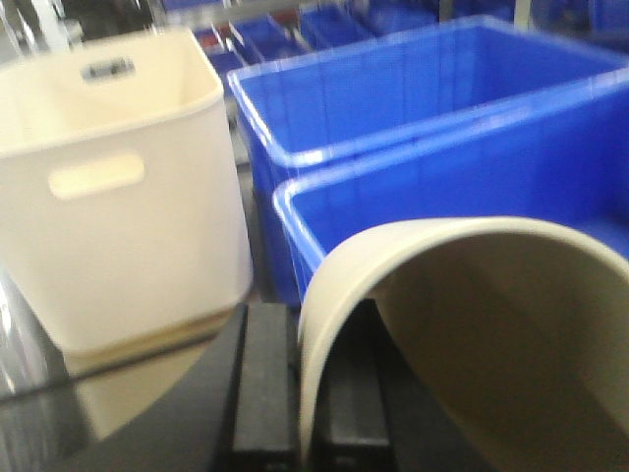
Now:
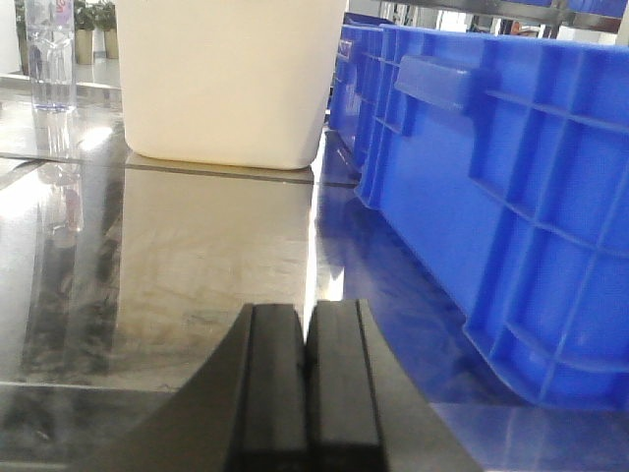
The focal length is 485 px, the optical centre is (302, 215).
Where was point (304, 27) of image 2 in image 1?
[193, 191]
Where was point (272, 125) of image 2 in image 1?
[199, 279]
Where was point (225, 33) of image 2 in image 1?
[114, 230]
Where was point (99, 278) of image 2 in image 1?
out of view
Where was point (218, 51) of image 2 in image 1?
[114, 246]
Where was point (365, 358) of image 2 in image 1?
on the gripper
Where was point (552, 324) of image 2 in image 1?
out of view
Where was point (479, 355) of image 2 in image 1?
out of view
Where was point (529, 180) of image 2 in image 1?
out of view
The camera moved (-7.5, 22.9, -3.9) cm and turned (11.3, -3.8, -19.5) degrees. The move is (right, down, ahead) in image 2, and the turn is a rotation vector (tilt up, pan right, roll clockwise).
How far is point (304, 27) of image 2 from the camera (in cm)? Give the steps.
Same point in image 1: (193, 191)
Lens distortion: small
Without the rotation = (193, 191) rotated by (-11.3, 3.8, 19.5) degrees = (224, 256)
Shift in y = 256 - 27 = 229 px
Pixels from centre = 256 - 215 = 41 px
Depth = (focal length × move down - pixels from centre × move ahead) / shift = (485 × 22.9 - 41 × (-3.9)) / 229 = (11106.5 - (-159.9)) / 229 = 11266.4 / 229 = 49.2 cm
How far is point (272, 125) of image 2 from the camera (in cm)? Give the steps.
Same point in image 1: (199, 279)
Lens distortion: small
Without the rotation = (199, 279) rotated by (-11.3, 3.8, 19.5) degrees = (196, 342)
Shift in y = 342 - 125 = 217 px
Pixels from centre = 342 - 215 = 127 px
Depth = (focal length × move down - pixels from centre × move ahead) / shift = (485 × 22.9 - 127 × (-3.9)) / 217 = (11106.5 - (-495.3)) / 217 = 11601.8 / 217 = 53.5 cm
